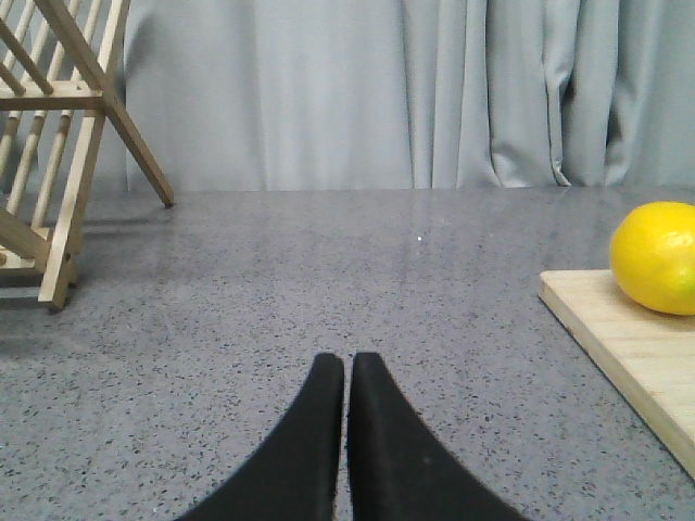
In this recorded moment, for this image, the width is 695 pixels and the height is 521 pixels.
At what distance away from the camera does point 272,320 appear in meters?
0.366

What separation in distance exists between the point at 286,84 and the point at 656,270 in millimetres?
490

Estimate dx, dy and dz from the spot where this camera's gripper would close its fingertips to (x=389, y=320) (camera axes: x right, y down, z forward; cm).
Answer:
(2.8, 2.3, 24.7)

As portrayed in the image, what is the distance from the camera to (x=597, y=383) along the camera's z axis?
11.49 inches

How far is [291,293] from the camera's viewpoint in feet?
1.333

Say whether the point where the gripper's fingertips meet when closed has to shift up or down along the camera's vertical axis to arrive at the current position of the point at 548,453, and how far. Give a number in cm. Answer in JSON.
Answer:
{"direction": "down", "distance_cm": 6.3}

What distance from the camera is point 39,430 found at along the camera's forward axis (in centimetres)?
26.3

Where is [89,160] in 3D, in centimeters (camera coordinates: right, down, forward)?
(-20.8, -6.3, 43.5)

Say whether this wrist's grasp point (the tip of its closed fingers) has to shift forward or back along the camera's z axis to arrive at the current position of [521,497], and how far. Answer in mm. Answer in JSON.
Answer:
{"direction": "forward", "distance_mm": 103}

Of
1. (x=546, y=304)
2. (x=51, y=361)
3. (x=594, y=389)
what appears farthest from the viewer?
(x=546, y=304)

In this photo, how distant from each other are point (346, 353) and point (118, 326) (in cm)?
15.9

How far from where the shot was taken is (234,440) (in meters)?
0.254

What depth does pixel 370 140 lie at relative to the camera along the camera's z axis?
0.689 metres

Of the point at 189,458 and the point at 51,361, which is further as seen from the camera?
the point at 51,361

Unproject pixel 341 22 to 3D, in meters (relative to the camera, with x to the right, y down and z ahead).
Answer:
(-0.008, -0.258, 0.642)

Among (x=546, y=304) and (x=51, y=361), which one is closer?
(x=51, y=361)

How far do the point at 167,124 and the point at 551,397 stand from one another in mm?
561

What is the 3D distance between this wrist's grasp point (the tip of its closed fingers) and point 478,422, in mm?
170

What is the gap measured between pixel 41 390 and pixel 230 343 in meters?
0.104

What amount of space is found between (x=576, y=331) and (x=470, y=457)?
129 millimetres

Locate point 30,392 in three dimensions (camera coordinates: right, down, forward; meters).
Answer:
(-0.172, 0.083, 0.293)

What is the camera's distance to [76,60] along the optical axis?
40.8cm

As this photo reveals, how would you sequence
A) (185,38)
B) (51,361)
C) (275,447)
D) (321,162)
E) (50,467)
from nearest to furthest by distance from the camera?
(275,447) → (50,467) → (51,361) → (185,38) → (321,162)

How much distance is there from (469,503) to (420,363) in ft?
0.827

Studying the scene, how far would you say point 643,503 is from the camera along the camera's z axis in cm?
21.5

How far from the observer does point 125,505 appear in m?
0.219

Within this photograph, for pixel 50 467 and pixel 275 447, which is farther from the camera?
pixel 50 467
